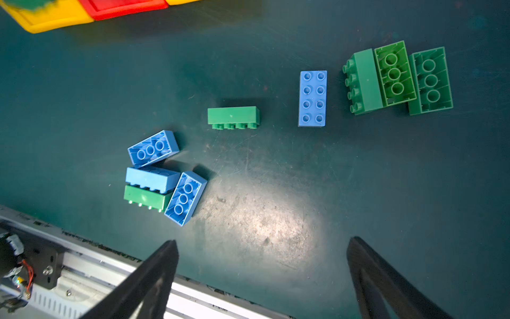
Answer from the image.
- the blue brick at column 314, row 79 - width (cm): 3
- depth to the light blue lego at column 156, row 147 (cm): 25
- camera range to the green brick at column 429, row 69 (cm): 20
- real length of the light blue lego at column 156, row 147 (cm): 7
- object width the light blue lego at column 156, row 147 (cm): 3
